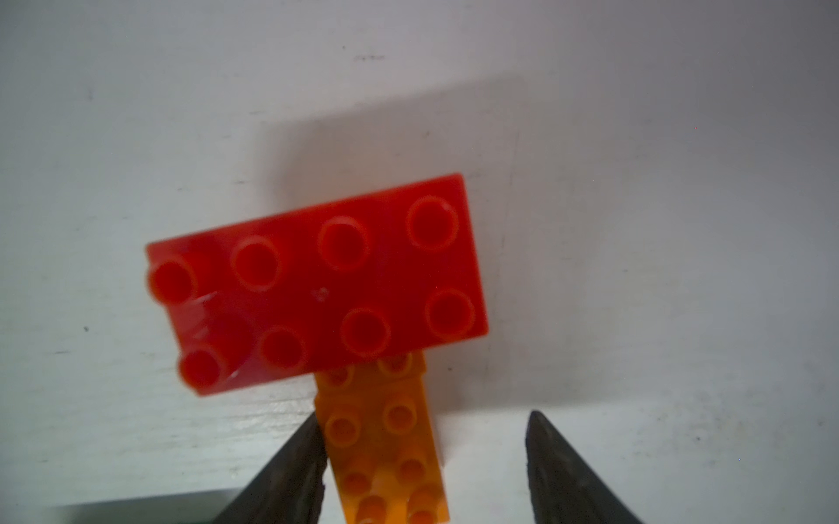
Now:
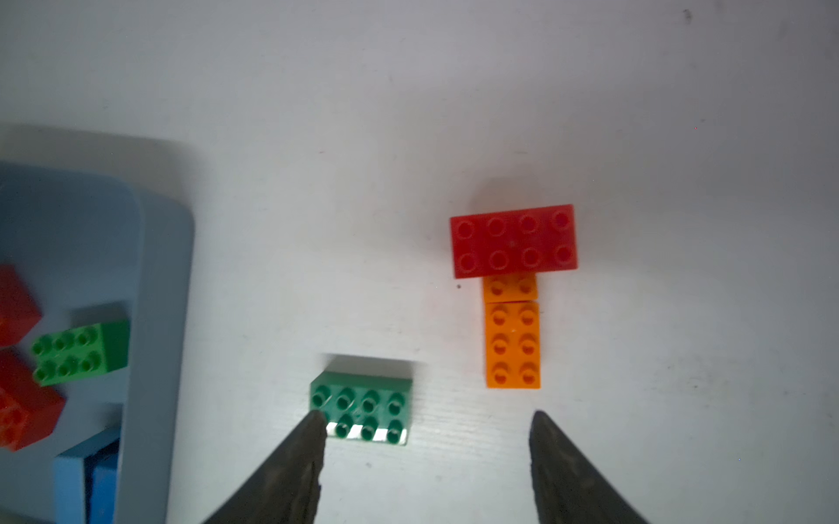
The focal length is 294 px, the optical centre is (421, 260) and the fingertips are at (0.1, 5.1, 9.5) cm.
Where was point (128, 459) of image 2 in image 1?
out of view
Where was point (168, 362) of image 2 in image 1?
out of view
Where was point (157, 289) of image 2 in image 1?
out of view
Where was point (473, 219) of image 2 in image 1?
[192, 250]
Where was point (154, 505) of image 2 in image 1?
out of view
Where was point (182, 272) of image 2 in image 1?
out of view
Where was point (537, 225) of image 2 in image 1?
[369, 246]
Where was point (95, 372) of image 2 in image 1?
out of view
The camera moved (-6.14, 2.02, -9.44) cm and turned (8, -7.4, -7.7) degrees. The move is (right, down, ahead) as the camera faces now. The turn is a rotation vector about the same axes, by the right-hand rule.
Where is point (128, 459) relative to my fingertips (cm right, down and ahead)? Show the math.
Same point in image 1: out of view, so can't triangulate
Depth by eye ≈ 18.5 cm
Right of the camera ≈ -18.5 cm
Down from the camera ≈ 11.7 cm
From the fingertips = (right, down, depth) - fingertips = (-18.5, 11.7, 18.5) - (0.1, 5.1, 9.5) = (-18.6, 6.6, 9.0) cm
Is that point where the fingertips would close? no
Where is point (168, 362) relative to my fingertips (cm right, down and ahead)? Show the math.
Same point in image 1: out of view, so can't triangulate
Depth by eye ≈ 20.4 cm
Right of the camera ≈ -17.6 cm
Down from the camera ≈ 6.7 cm
From the fingertips = (right, down, depth) - fingertips = (-17.6, 6.7, 20.4) - (0.1, 5.1, 9.5) = (-17.7, 1.6, 10.9) cm
Is that point where the fingertips would close? no
